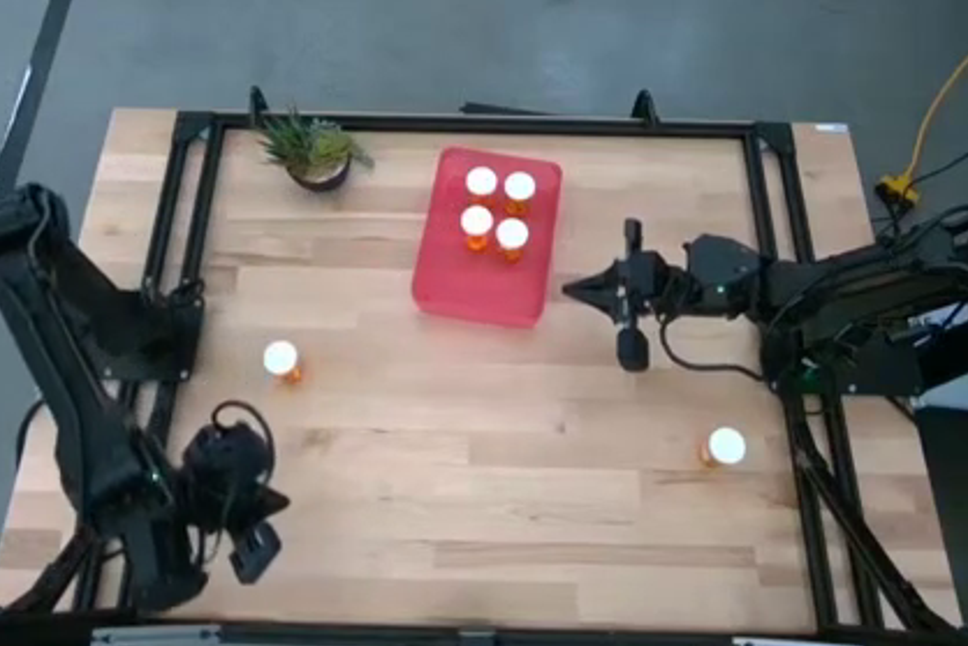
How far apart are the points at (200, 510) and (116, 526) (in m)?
0.093
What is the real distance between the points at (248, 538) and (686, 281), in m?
0.561
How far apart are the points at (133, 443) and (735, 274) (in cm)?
62.2
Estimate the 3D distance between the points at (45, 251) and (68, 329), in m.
0.076
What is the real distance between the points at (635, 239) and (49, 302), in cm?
64.0
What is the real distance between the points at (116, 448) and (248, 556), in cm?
18.1
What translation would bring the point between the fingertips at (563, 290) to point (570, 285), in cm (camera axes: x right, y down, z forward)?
0.8, -0.6, -0.7
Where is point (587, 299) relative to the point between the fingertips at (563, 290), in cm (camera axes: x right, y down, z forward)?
2.7, 1.0, -1.9
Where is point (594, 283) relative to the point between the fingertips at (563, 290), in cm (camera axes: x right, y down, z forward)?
3.6, -1.0, -1.8
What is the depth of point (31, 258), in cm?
64.3
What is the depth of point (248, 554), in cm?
72.8
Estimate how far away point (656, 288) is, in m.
0.845
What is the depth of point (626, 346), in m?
0.867
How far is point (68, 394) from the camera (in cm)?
64.0
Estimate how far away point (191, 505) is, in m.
0.721
